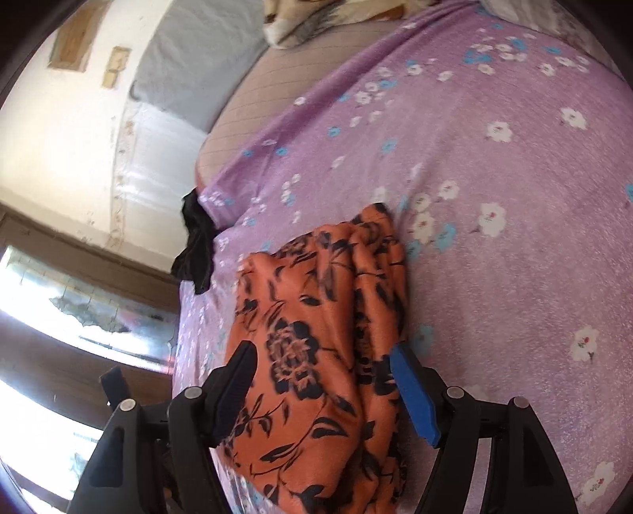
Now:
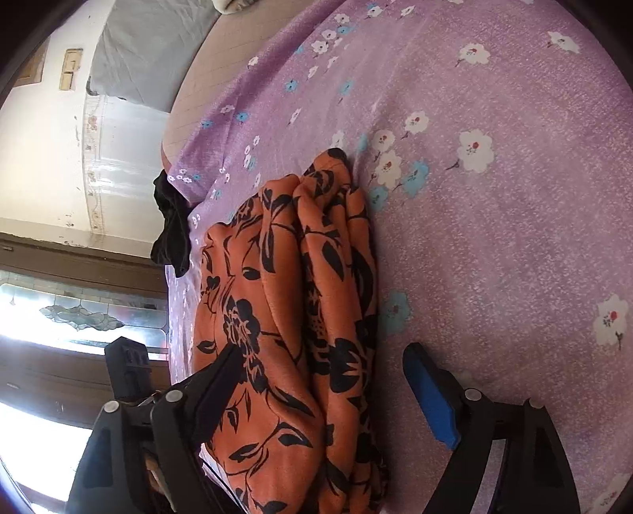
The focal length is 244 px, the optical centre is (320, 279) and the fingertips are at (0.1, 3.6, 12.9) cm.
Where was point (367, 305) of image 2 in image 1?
[400, 333]
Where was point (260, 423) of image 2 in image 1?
[298, 425]
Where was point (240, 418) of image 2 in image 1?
[275, 424]
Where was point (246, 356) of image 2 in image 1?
[291, 370]
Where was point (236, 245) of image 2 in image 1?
[291, 275]
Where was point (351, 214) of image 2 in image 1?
[393, 262]
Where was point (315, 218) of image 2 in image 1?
[370, 263]
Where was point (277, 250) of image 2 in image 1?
[339, 284]
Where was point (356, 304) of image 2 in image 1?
[396, 332]
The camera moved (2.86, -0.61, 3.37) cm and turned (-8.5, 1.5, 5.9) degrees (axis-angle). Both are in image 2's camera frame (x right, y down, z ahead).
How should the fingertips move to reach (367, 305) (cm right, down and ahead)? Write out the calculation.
Same point in image 1: (400, 333)
Lens distortion: too large to triangulate
Depth by eye ≈ 12.8 cm
Right of the camera = (x - centre x) · depth / focal length = (367 - 320) · 12.8 / 244 = 2.5 cm
Down from the camera = (y - centre y) · depth / focal length = (305 - 279) · 12.8 / 244 = 1.4 cm
From the fingertips = (right, down, depth) - fingertips = (2.5, 1.4, 12.8) - (0.1, 3.6, 12.9) = (2.4, -2.2, -0.1) cm
Between the fingers? no
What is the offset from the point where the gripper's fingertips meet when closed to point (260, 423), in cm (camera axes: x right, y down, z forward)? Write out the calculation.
Same point in image 1: (298, 425)
Lens distortion: too large to triangulate
Depth by eye ≈ 12.1 cm
Right of the camera ≈ -3.5 cm
Down from the camera ≈ 8.4 cm
From the fingertips = (right, down, depth) - fingertips = (-3.5, 8.4, 12.1) - (0.1, 3.6, 12.9) = (-3.6, 4.8, -0.8) cm
Between the fingers? no
